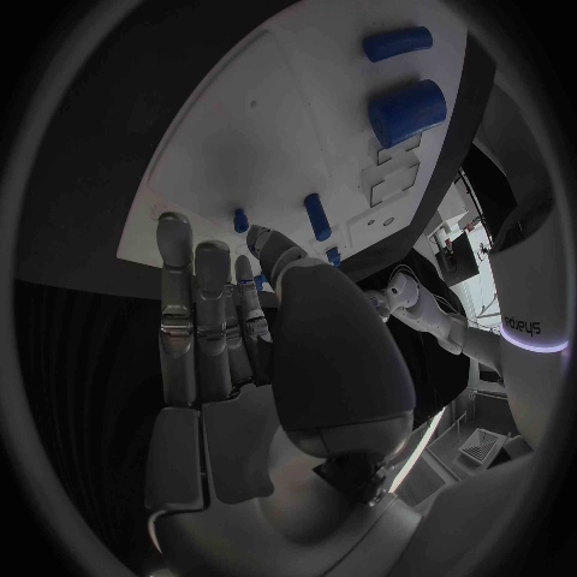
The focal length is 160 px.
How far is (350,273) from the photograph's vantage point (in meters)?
0.527

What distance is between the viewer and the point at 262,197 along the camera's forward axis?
13.2 cm

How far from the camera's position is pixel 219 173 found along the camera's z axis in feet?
0.317

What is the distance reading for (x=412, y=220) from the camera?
0.301 m

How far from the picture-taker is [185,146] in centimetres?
7.0

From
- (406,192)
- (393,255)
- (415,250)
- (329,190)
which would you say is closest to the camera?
(329,190)

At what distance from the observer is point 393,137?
0.268 ft

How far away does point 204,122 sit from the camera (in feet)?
0.212

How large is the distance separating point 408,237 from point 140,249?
1.970 feet

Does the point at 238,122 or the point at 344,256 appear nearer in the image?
the point at 238,122

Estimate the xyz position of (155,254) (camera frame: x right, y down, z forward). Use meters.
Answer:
(-0.149, -0.032, 0.151)

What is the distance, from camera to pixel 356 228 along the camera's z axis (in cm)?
25.4

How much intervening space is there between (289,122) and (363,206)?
0.171 metres

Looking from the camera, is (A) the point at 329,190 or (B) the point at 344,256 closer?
(A) the point at 329,190

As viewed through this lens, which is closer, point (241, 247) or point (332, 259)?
point (241, 247)

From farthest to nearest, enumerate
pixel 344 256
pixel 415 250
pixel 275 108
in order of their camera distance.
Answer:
pixel 415 250
pixel 344 256
pixel 275 108

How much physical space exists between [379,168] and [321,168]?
0.067 m

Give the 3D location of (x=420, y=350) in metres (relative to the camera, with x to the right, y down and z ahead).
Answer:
(1.150, 0.421, 1.051)

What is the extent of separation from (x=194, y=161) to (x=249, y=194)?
0.167 ft

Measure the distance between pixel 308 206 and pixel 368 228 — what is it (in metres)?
0.175

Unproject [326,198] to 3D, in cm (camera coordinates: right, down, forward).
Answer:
(4.4, -7.7, 16.0)

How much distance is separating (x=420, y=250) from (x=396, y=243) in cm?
123.4

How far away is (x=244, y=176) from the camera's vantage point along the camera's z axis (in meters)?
0.106
